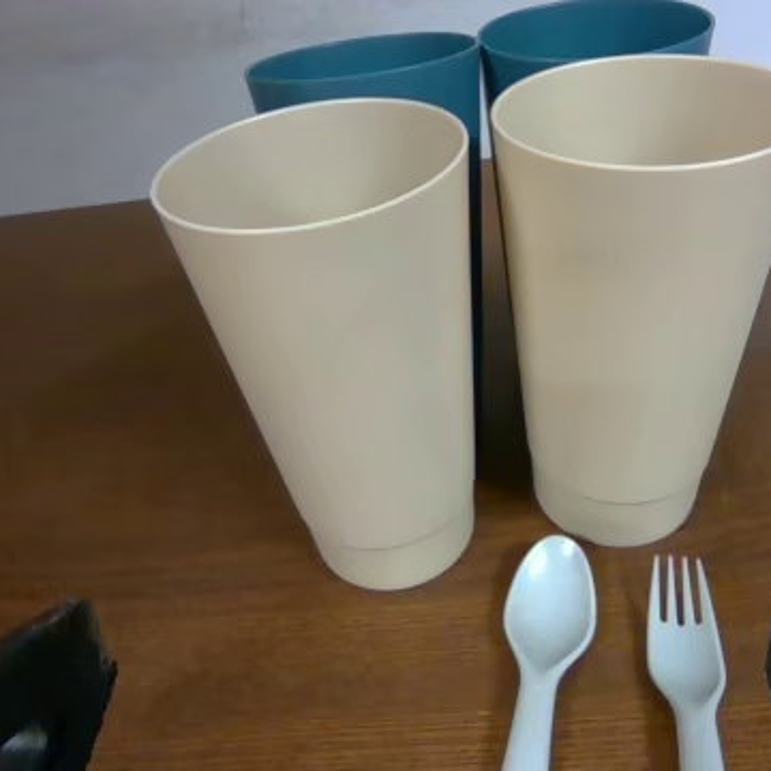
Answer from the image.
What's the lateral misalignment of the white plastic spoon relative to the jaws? Just about 4.0 cm right.
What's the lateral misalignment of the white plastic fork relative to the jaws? Just about 8.5 cm right.
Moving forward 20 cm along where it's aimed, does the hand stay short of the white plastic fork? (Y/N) N
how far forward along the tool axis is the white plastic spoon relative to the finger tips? About 12.6 cm.
